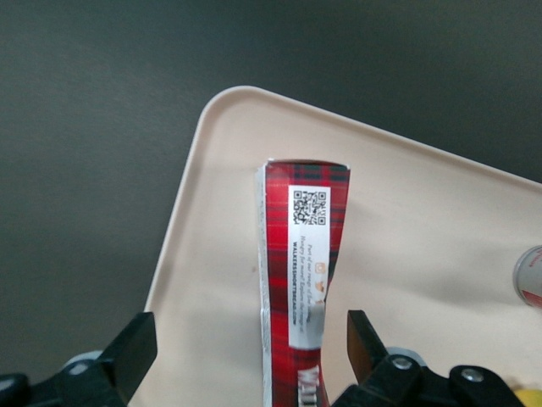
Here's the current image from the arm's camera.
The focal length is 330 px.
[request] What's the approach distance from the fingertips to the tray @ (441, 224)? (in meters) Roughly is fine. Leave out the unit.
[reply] 0.11
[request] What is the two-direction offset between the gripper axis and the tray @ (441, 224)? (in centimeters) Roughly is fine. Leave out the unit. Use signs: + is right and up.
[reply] [15, 2]
